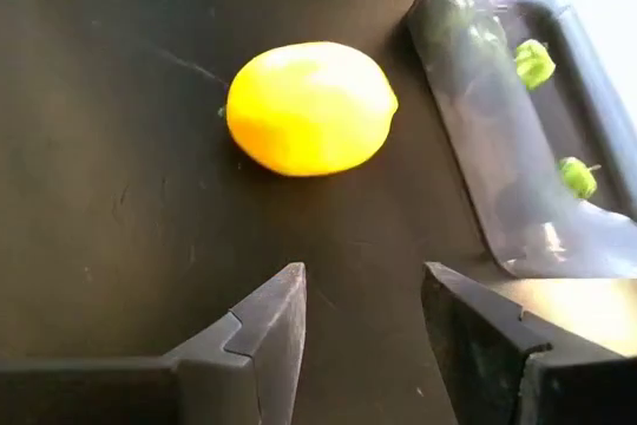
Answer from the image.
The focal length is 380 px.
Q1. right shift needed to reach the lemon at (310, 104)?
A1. Nope.

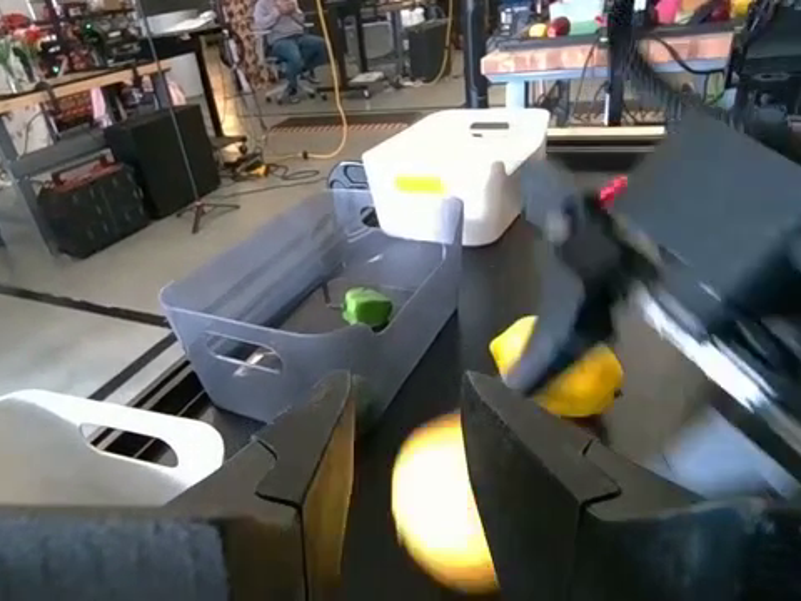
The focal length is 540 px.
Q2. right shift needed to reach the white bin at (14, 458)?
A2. Nope.

